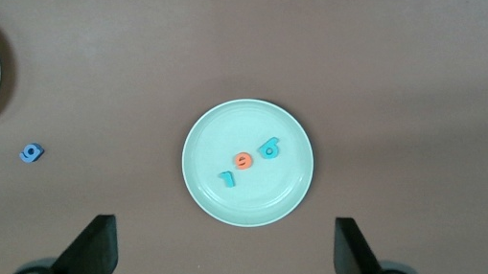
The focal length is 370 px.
Q1. How much distance separates the camera from the blue plate at (247,153) in cm? Leave out the unit.
A1. 57.7

Q2. Give me the side offset to the blue plate at (247,153), measured from the fingertips. Report lengths in cm. Leave out the unit. Use signs: + is right.
A2. +0.6

